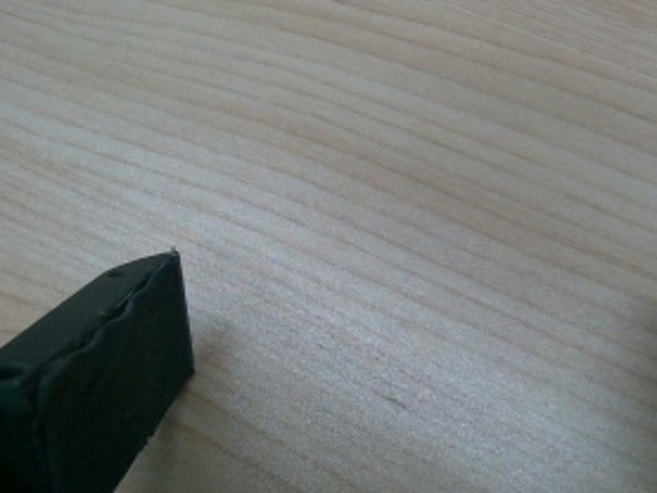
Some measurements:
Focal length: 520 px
If I'm looking through this camera, how far away is the spot at pixel [93, 250]? Reply in plain English.
Depth: 0.115 metres.

Roughly how far is the spot at pixel [475, 13] from the spot at pixel [62, 228] in the actual scene? Reply in plain English.
~0.114 metres

Quick sanity check: the spot at pixel [411, 86] more than 0.05 metres out from the camera? Yes or no?
Yes

distance from the spot at pixel [366, 100] to the spot at pixel [93, 250]? Reply in plain English.
About 0.069 metres, straight-line.

Depth estimate for the spot at pixel [98, 95], please. Reply in plain English.
The spot at pixel [98, 95] sits about 0.134 metres away.

